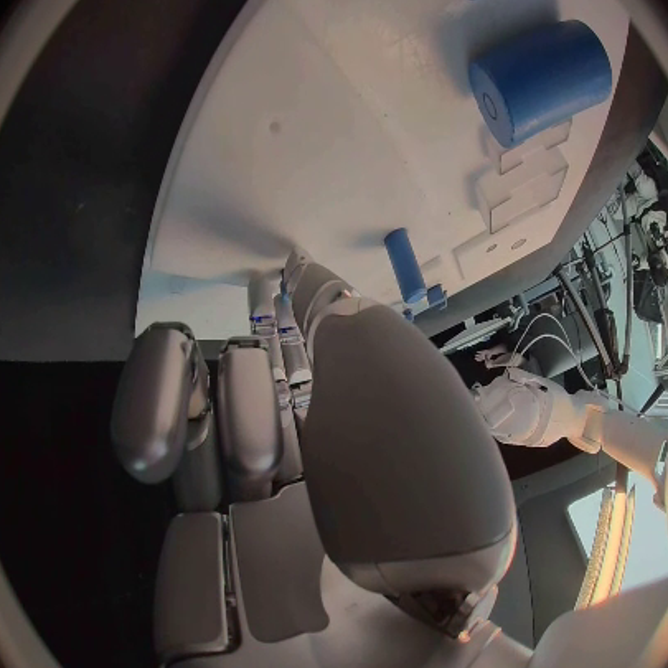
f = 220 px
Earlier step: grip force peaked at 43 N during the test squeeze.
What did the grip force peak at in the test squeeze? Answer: The grip force peaked at 43 N.
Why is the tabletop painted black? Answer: It isn't black, the tabletop is a pale, whitish colour.
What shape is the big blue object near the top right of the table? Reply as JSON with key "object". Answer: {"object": "cylinder"}
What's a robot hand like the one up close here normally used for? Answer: grasping and handling objects
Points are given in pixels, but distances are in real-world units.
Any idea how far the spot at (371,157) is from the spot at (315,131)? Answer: Around 0.03 metres
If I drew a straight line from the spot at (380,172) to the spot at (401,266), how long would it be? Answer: Around 0.05 metres
